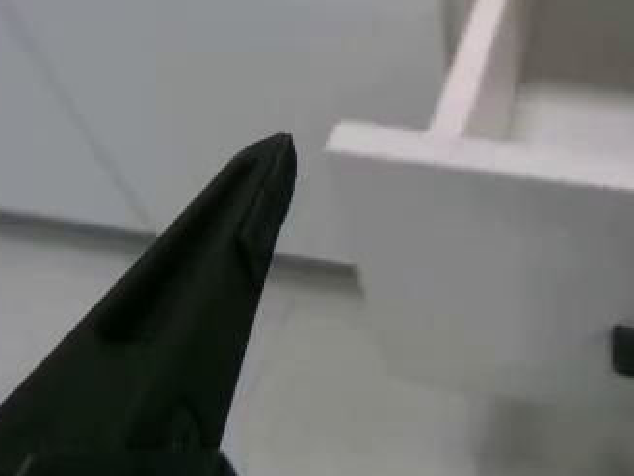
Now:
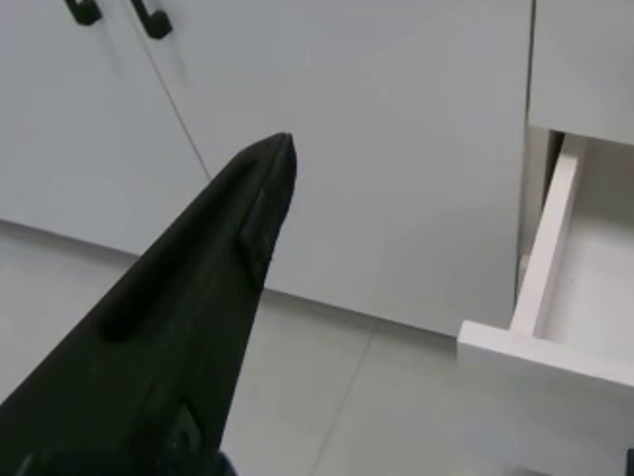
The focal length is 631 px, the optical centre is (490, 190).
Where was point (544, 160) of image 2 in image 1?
out of view
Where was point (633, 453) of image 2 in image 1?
[620, 332]
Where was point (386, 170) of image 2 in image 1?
[267, 21]
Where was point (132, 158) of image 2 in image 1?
out of view
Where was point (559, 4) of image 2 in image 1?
out of view
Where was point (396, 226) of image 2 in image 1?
[294, 112]
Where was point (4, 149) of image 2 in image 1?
out of view
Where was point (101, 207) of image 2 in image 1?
out of view
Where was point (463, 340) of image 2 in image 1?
[334, 143]
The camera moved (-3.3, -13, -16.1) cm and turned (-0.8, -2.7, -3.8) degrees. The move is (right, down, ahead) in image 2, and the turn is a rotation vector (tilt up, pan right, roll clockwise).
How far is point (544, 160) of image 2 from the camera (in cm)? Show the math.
Same point in image 1: out of view, so can't triangulate
Estimated depth ≈ 59.9 cm
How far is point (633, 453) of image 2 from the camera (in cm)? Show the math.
Same point in image 1: (620, 332)
Lens distortion: small
Corrected for the turn = (620, 332) rotated by (0.8, 2.7, 3.8) degrees = (641, 334)
Disparity in y = 334 - 453 = -119 px
Pixels from centre = 334 - 190 = 144 px
Depth = (focal length · move down - pixels from centre · move ahead) / disparity = (631 · (-13) - 144 · (-16.1)) / (-119) = (-8203 - (-2318.4)) / (-119) = -5884.6 / (-119) = 49.5 cm
